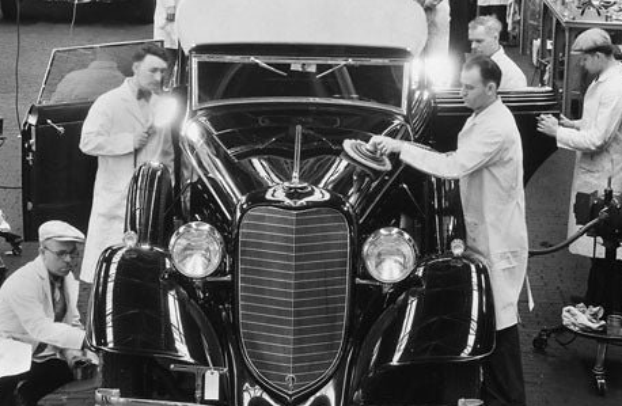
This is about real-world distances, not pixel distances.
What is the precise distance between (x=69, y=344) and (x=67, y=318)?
9.3 inches

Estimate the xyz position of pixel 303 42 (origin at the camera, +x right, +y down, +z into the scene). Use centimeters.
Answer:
(-4, -89, 955)

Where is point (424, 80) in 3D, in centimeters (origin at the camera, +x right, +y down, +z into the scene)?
(65, -70, 993)

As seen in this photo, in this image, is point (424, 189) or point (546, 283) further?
point (546, 283)

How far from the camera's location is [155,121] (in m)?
9.76

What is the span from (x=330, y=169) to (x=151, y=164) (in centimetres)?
113

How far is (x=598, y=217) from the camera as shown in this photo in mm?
9450

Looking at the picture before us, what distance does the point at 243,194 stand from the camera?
27.8 feet

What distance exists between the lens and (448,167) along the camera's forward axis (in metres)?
8.58

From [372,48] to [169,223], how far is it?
1519mm

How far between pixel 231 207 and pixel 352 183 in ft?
2.01

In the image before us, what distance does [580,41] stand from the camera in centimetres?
1006

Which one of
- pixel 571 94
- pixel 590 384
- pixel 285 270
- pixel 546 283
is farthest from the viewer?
pixel 571 94

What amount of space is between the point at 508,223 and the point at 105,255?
2.02m

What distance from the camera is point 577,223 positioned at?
10266 millimetres

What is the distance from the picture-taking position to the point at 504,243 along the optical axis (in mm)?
8717

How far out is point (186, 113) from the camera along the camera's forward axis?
9648mm

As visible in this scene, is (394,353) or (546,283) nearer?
(394,353)

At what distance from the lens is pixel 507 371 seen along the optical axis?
875 cm

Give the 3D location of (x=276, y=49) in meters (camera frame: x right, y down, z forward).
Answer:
(-0.19, -0.85, 9.57)

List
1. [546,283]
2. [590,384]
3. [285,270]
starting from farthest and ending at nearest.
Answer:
[546,283]
[590,384]
[285,270]

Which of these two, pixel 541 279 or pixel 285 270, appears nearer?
pixel 285 270

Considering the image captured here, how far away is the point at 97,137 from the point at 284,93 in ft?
3.59
